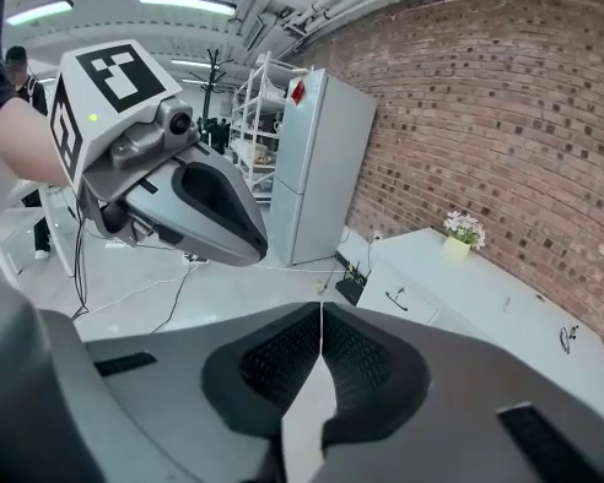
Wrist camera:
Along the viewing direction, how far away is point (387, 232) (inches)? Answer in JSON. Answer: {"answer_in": 55.1}
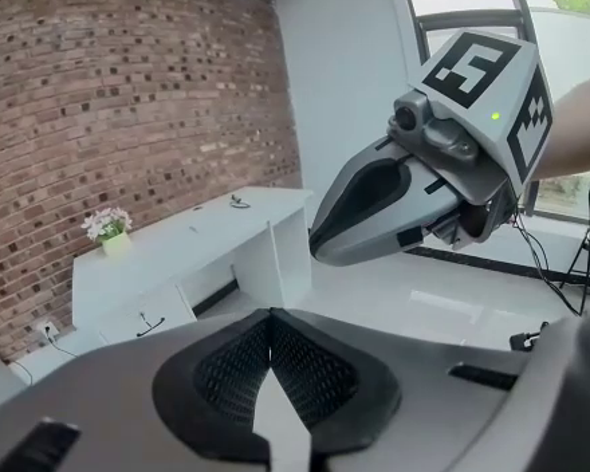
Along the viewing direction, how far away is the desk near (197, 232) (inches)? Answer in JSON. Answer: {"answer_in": 34.2}
